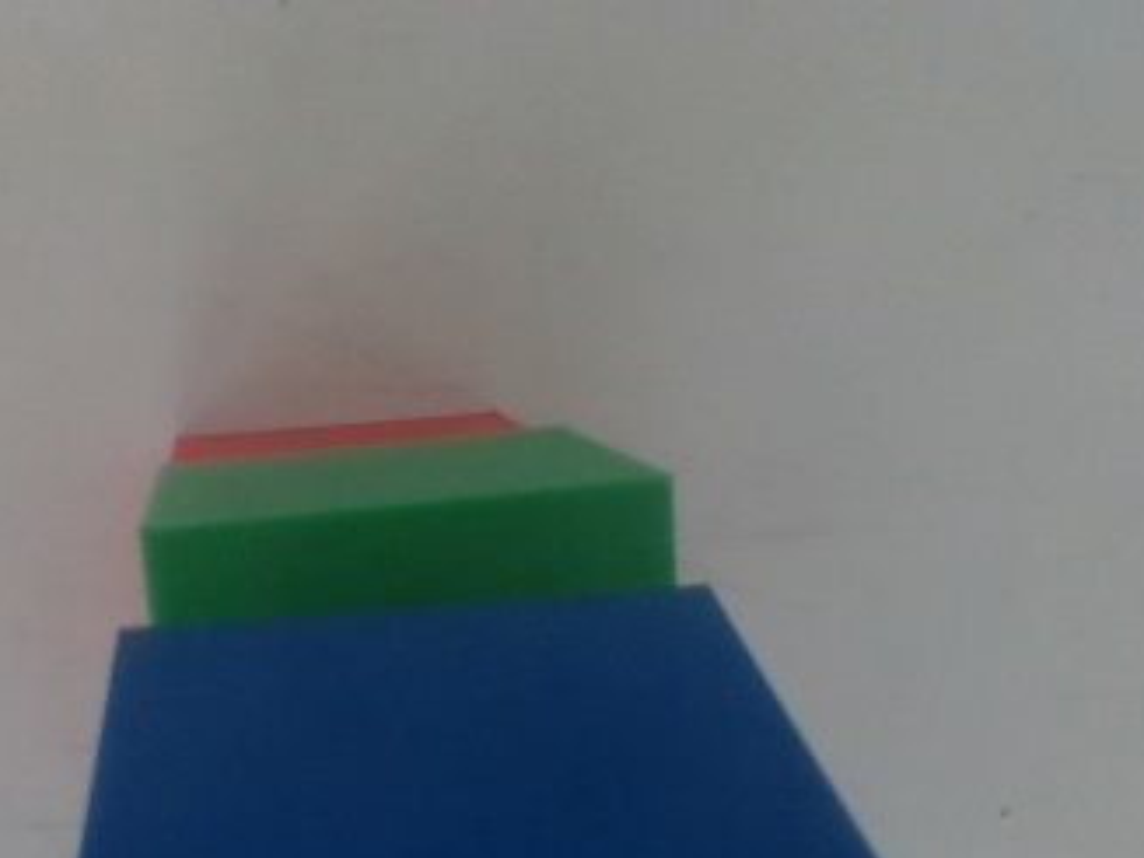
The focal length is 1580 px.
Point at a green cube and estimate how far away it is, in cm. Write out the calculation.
Pixel: (523, 513)
Edges: (145, 544), (668, 502)
Span in pixels = √((668 - 145)² + (544 - 502)²) = 525 px
Actual span ≈ 6.5 cm
Depth = focal length · actual span / span in pixels = 1580 · 6.5 / 525 = 19.6 cm
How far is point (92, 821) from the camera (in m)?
0.133
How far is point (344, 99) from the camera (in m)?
0.231
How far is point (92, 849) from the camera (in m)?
0.120
